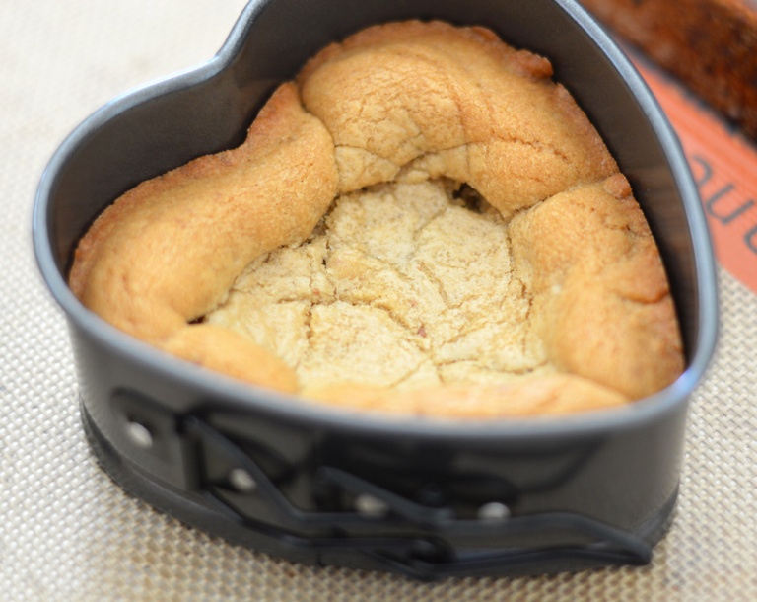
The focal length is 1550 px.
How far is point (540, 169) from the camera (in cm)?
26.6
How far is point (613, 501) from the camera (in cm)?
23.6
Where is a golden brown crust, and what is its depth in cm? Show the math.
Position in the image: (405, 139)
Opposite edges: (114, 203), (647, 228)
Apparent span = √((647 - 114)² + (228 - 203)²) = 534 px
Physical span ≈ 9.0 cm
Distance = focal length × physical span / apparent span = 1550 × 9.0 / 534 = 26.1 cm
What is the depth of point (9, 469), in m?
0.27
